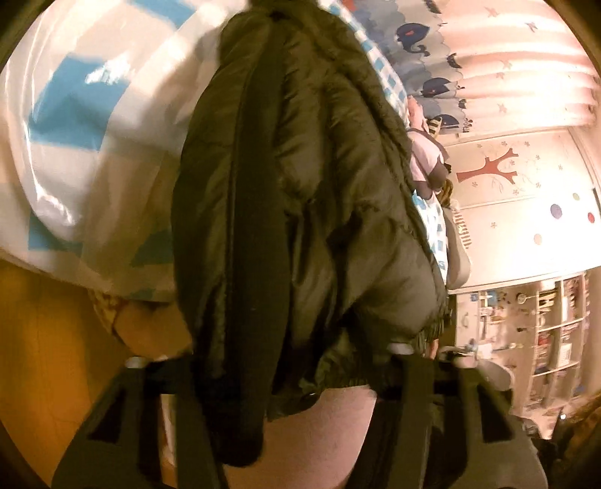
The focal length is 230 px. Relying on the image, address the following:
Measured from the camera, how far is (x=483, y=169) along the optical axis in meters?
1.437

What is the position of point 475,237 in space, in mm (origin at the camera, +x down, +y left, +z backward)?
(-59, -1378, -1431)

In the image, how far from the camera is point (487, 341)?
1256 millimetres

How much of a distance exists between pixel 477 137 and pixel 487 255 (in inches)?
39.65

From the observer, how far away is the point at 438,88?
1066mm

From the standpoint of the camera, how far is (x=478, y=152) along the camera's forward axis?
1.458 m

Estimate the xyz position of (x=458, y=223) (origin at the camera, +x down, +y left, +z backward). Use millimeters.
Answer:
(-175, -1278, -1534)

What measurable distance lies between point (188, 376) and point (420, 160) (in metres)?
1.059

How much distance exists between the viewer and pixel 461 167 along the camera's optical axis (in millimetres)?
1566

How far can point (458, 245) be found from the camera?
1146mm

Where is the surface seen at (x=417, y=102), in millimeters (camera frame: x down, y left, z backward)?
(-1018, -846, -1263)

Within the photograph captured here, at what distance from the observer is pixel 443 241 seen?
1.109m

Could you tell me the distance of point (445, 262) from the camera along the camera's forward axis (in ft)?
3.542

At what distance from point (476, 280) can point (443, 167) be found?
105.9 centimetres

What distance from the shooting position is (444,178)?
85.6 centimetres
